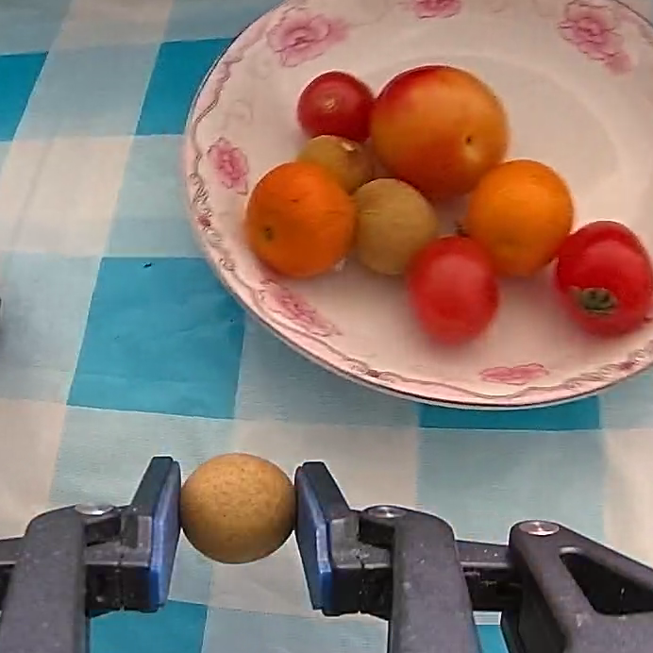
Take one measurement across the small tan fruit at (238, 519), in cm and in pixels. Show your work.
Real span ~ 2.1 cm
Opposite edges: (238, 453), (238, 564)
Span in pixels = 564 - 453 = 111 px
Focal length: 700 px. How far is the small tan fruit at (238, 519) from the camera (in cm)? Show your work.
Depth = focal length * real span / span in pixels = 700 * 2.1 / 111 = 13.2 cm
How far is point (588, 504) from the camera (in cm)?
17.7
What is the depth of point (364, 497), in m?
0.194
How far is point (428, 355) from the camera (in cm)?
19.2
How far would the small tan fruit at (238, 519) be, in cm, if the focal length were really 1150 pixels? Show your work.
Depth = focal length * real span / span in pixels = 1150 * 2.1 / 111 = 21.8 cm
